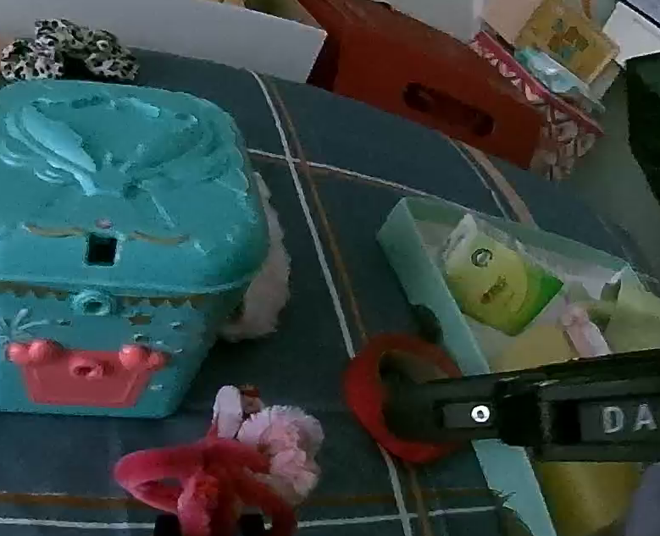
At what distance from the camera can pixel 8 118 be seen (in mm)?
114

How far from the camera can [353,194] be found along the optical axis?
0.324 meters

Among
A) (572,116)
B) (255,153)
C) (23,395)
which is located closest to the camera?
(23,395)

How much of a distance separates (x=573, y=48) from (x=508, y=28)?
12.8 centimetres

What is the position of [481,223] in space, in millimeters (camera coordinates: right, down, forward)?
(78, -25, 260)

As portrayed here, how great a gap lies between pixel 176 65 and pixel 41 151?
0.296 m

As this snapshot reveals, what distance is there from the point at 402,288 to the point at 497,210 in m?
0.193

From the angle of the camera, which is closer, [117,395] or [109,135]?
[109,135]

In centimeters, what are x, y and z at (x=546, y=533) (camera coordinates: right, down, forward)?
(9.1, 9.5, 17.4)

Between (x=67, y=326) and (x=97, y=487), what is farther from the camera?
(x=97, y=487)

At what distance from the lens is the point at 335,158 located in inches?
13.75

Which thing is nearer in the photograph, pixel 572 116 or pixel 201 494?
pixel 201 494

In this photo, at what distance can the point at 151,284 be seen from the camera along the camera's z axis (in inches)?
4.17

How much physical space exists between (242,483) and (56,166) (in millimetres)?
86

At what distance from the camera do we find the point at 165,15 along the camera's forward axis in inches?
15.91

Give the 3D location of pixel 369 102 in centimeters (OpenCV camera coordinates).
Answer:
(5.2, -18.9, 57.6)

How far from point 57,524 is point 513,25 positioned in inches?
34.74

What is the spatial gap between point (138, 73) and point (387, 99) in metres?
0.319

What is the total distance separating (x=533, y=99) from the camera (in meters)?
0.728

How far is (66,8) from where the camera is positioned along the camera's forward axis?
36.6 centimetres

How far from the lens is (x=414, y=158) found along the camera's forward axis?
0.417m

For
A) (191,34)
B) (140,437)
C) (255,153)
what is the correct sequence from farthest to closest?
(191,34) > (255,153) > (140,437)

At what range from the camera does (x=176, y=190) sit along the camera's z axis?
0.118 meters
